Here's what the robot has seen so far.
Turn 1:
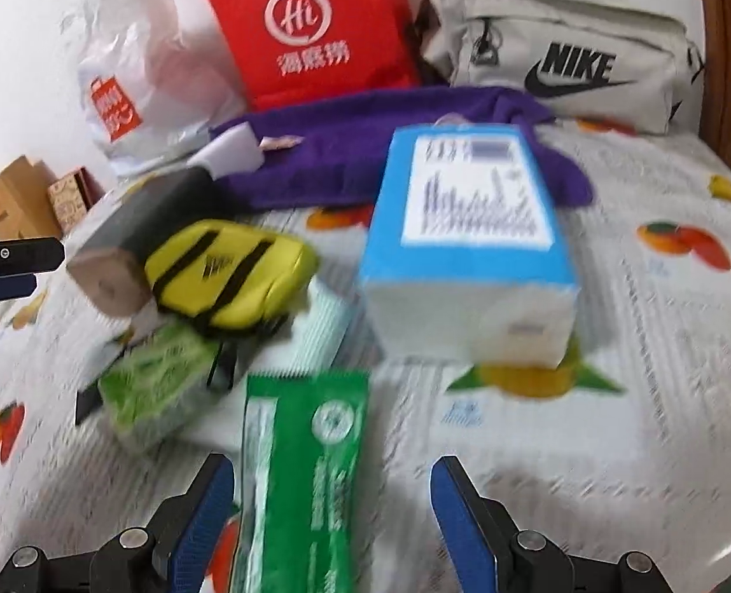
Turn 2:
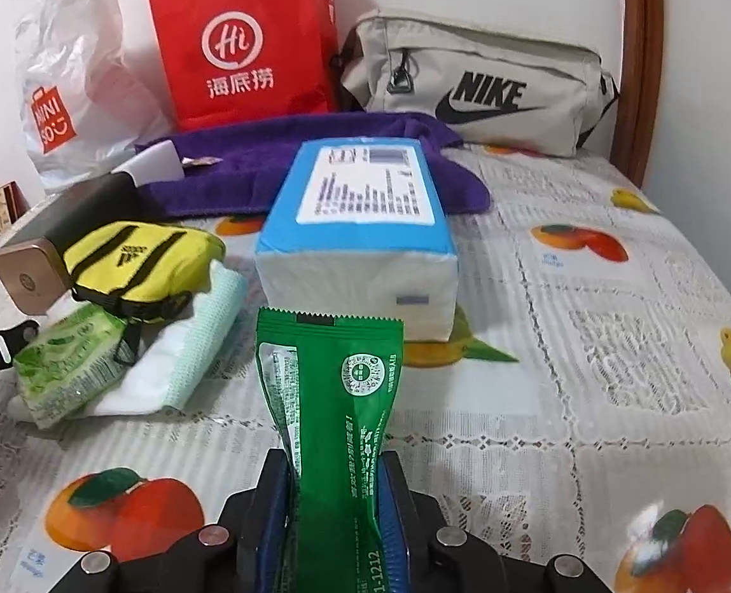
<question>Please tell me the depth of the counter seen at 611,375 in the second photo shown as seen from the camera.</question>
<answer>about 17.5 cm</answer>
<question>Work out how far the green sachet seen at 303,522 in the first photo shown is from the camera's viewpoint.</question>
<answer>about 13.1 cm</answer>
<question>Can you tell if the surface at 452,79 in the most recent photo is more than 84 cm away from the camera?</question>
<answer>nope</answer>
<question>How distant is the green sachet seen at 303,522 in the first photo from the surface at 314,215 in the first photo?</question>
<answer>about 23.1 cm</answer>
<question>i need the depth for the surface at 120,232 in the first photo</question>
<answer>about 23.8 cm</answer>
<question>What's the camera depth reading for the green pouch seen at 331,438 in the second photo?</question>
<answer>about 11.1 cm</answer>
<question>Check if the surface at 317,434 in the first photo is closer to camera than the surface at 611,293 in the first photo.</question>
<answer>yep</answer>
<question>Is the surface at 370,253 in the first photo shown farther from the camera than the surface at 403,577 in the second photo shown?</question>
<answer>yep</answer>
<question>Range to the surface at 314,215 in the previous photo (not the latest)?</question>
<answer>about 30.6 cm</answer>
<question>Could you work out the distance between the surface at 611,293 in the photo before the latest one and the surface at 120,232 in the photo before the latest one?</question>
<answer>about 32.1 cm</answer>
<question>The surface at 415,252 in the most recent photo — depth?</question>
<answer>about 16.4 cm</answer>
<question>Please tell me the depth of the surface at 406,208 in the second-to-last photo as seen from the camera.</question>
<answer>about 18.2 cm</answer>
